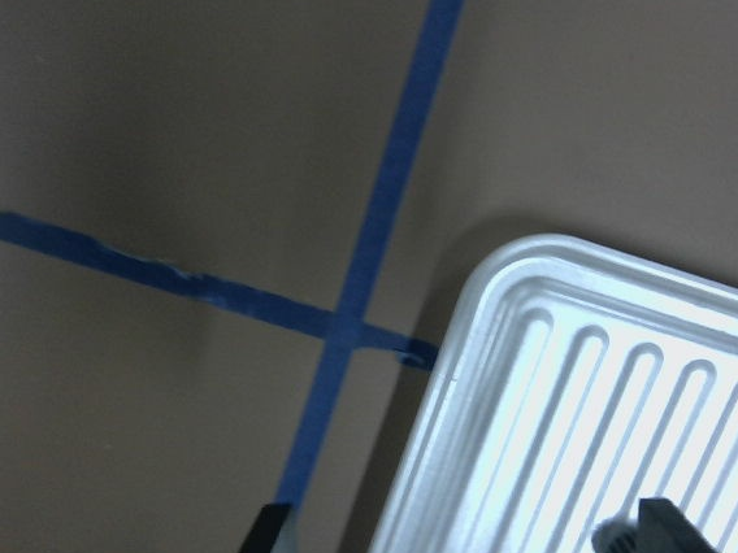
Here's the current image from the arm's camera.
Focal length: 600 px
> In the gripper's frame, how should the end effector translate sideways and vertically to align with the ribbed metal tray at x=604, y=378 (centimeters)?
Right: 5.2cm / up: 2.6cm.
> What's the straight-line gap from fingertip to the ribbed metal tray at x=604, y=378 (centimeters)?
Approx. 7.7cm.
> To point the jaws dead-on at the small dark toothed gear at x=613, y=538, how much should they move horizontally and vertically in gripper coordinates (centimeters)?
Right: 5.9cm / down: 3.5cm.
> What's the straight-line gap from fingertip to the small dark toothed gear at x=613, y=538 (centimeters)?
Approx. 8.8cm.
